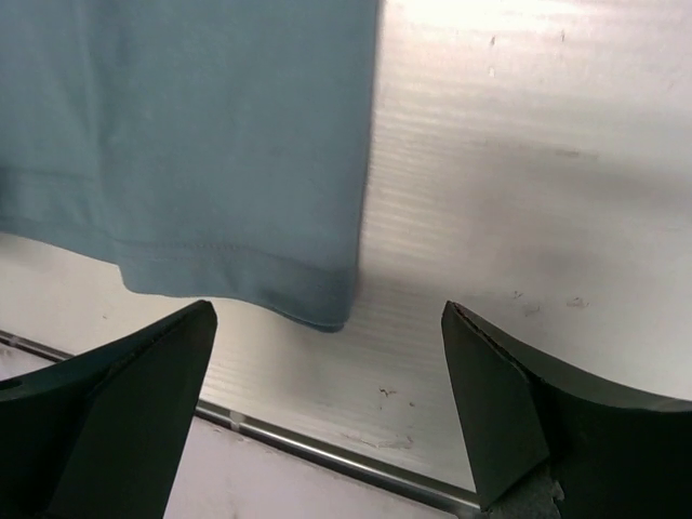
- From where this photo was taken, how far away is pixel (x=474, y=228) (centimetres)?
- It's about 14.7 centimetres away.
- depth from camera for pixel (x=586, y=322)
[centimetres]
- Around 14.7 centimetres.
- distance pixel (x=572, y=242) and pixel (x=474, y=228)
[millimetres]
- The distance is about 32 millimetres.
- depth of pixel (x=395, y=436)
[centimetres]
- It's about 19.6 centimetres away.
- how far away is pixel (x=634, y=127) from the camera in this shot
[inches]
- Pixel (x=634, y=127) sits about 4.8 inches away.
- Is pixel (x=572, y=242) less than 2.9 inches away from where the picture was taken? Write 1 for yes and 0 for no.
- 0
